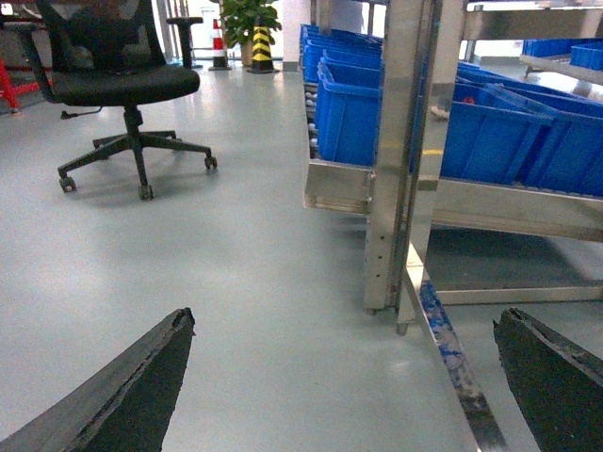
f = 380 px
the depth at pixel (354,298)?
Answer:
99.2 centimetres
the depth at pixel (406,262)?
Answer:
75.6 centimetres
Which sits in front relative to the camera, pixel (136,110) or pixel (200,296)?
Answer:
pixel (200,296)
How far away from the viewer does pixel (208,180) sit?
Answer:
166.4 centimetres
Is pixel (287,376) or pixel (391,304) the nearer one?
Answer:
pixel (287,376)
